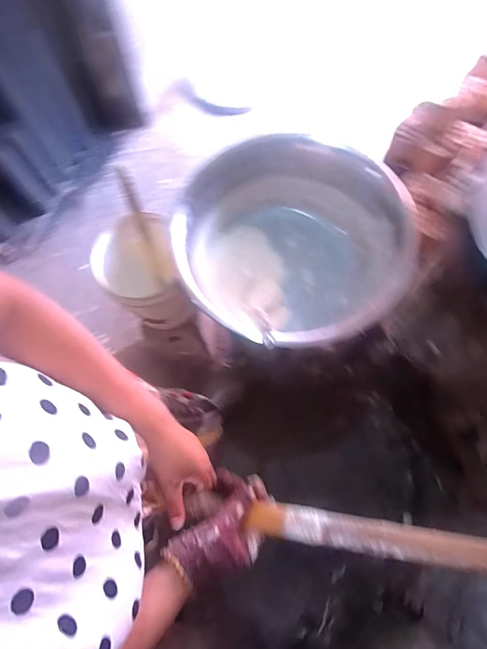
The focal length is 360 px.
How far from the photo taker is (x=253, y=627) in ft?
3.607

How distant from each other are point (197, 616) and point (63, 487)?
124.0cm

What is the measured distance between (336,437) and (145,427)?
3.669 ft

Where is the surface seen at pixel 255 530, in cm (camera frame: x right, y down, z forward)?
(1.4, 24.8, 40.7)

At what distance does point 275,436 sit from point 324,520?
105.2 centimetres

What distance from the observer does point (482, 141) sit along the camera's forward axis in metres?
1.200

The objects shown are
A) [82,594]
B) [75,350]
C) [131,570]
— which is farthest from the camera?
[75,350]

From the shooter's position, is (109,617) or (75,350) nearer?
(109,617)

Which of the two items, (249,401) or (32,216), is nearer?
(249,401)

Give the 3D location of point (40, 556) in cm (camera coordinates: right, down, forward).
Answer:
(-14.0, 16.1, 22.9)

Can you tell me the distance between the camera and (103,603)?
27.1 centimetres

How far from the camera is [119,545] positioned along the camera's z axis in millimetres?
310

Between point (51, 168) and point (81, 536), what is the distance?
6.285 feet

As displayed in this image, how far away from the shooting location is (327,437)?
1.382 meters

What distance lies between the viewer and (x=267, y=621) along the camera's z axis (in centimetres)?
110.8

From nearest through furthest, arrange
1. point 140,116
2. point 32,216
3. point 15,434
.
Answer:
point 15,434
point 32,216
point 140,116

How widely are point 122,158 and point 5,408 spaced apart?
1911 mm

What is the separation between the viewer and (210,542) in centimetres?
37.8

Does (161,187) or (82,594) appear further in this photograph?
(161,187)

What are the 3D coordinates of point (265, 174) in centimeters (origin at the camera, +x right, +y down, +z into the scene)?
(5.7, -38.6, 97.8)

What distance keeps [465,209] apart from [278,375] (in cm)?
85.7

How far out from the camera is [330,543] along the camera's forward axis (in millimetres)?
381

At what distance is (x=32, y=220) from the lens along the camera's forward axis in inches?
66.25
